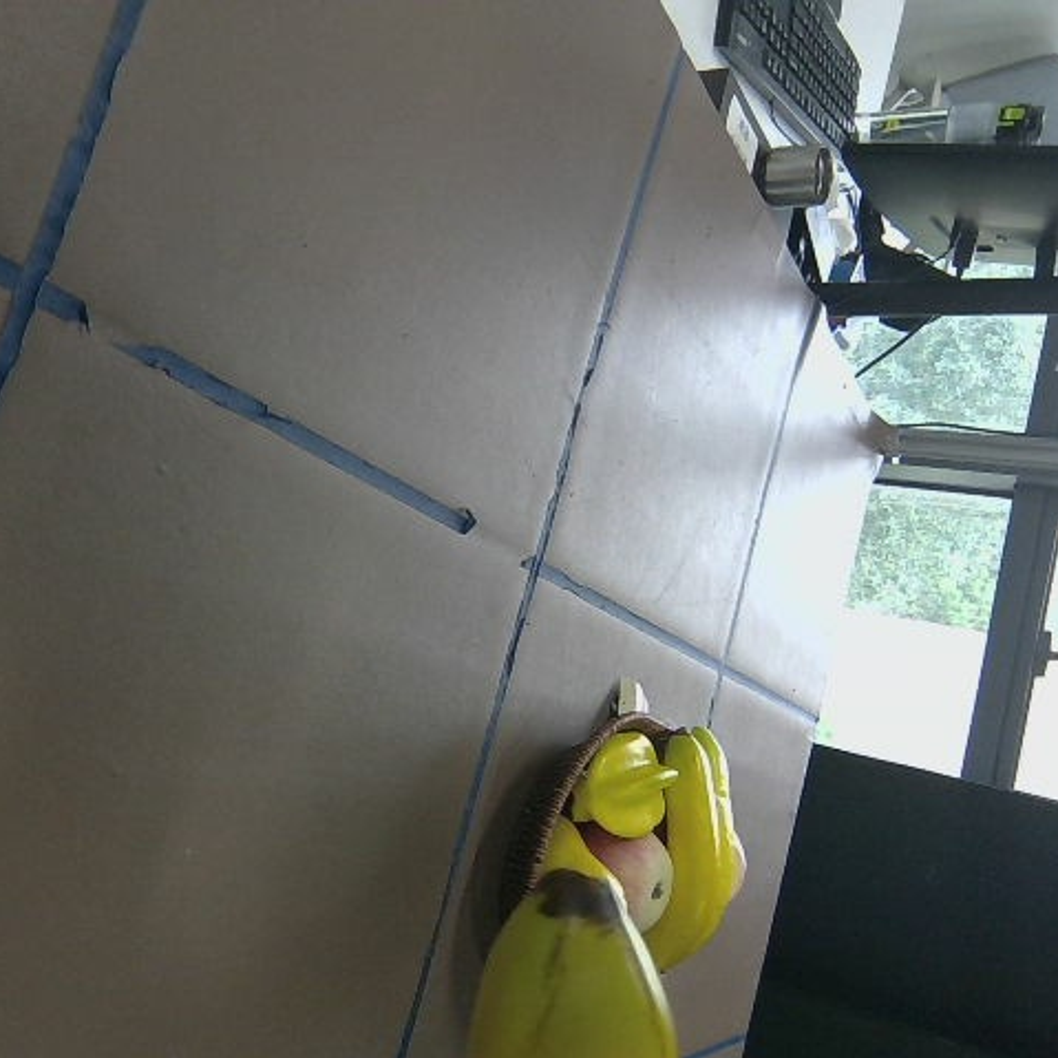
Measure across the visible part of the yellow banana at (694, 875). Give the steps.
True size ≈ 14.6 cm
Edge pixels: (686, 957), (708, 755)
Apparent size = √((708 - 686)² + (957 - 755)²) = 203 px
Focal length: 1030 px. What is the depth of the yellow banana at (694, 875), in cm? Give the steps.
Depth = focal length × true size / apparent size = 1030 × 14.6 / 203 = 74.1 cm
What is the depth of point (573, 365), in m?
0.680
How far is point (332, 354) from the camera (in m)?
0.492
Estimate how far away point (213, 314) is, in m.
0.429
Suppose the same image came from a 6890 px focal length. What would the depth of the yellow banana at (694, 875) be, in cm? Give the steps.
Depth = focal length × true size / apparent size = 6890 × 14.6 / 203 = 495.5 cm
